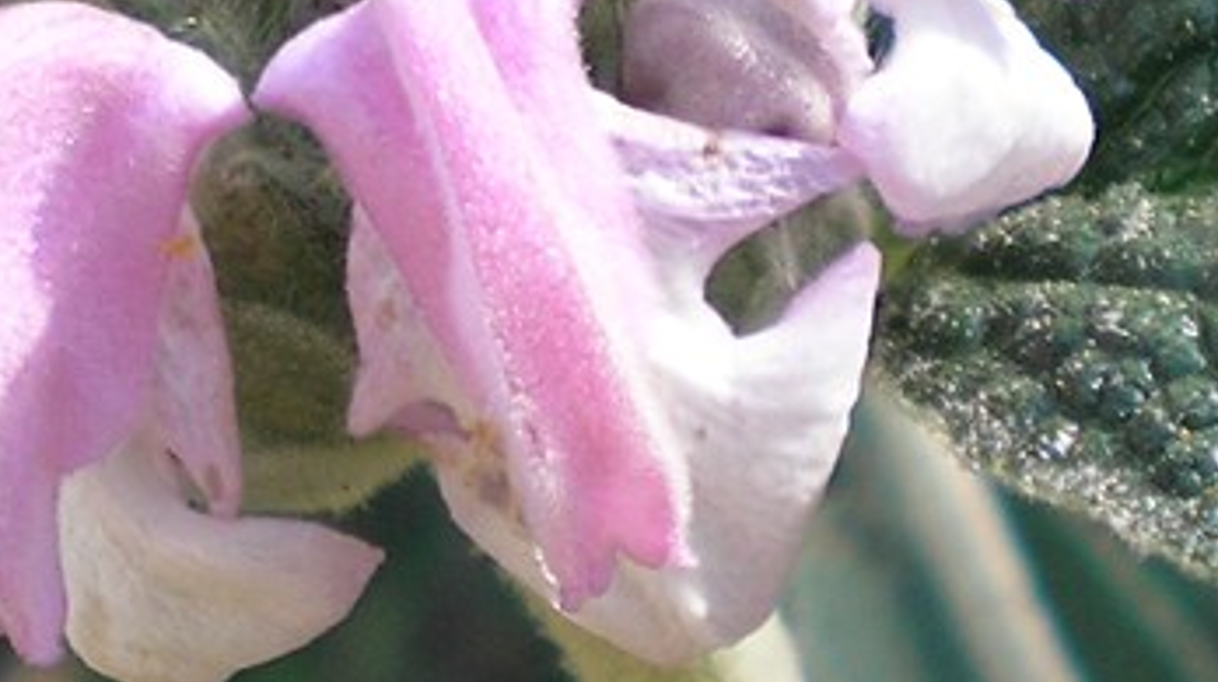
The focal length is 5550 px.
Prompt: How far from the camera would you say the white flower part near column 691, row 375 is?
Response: about 12.4 centimeters

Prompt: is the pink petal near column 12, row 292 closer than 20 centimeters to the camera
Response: yes

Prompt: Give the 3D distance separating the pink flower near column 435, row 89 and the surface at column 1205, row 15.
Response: about 2.8 centimeters

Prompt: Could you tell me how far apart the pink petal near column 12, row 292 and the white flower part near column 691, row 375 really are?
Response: about 1.5 centimeters

